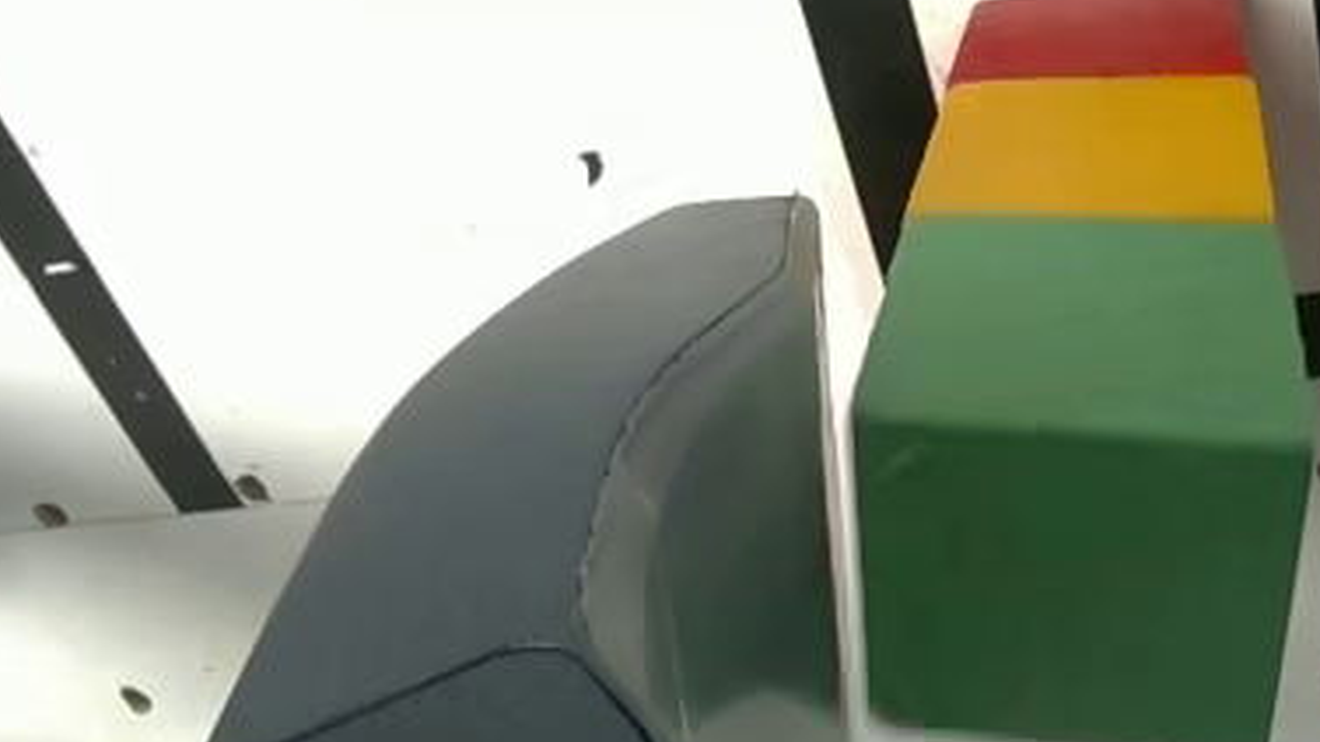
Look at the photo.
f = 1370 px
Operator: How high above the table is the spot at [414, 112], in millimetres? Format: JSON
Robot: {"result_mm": 0}
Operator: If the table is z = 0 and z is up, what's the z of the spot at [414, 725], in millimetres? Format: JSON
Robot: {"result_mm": 172}
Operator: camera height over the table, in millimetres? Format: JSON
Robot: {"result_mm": 215}
